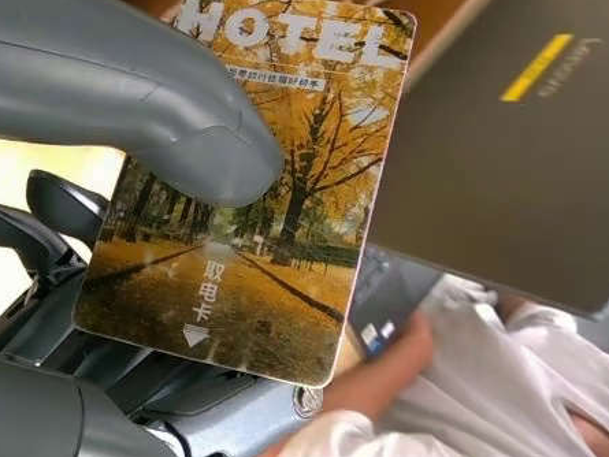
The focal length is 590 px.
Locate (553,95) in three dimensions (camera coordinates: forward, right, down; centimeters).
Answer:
(40.8, 16.5, -8.8)

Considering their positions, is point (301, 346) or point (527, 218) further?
point (527, 218)

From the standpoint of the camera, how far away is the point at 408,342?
68.0 cm

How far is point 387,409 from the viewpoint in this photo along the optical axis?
25.62 inches

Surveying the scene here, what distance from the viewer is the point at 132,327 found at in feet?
0.399

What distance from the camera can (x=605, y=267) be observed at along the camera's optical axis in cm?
28.6

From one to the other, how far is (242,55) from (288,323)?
0.059m

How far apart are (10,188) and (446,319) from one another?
1.776 feet

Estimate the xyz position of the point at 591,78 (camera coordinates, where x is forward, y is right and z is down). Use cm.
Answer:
(39.8, 18.5, -9.6)

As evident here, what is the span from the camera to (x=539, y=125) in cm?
39.4

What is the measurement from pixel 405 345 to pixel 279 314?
582mm

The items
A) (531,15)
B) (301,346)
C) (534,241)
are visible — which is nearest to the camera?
(301,346)

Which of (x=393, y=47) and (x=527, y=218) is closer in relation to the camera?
(x=393, y=47)

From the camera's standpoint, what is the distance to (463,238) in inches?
14.00

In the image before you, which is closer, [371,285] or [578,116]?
[578,116]

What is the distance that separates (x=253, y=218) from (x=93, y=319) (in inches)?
1.60

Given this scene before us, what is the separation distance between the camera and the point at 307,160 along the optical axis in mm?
124

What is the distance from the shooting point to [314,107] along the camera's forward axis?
0.126 m

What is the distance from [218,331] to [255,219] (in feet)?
0.080

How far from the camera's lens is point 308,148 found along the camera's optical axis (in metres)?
0.124

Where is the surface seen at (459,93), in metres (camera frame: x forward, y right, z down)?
(0.473, 0.119, -0.104)

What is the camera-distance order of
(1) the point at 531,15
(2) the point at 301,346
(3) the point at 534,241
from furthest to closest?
(1) the point at 531,15 > (3) the point at 534,241 > (2) the point at 301,346

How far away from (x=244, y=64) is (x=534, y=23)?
0.428m
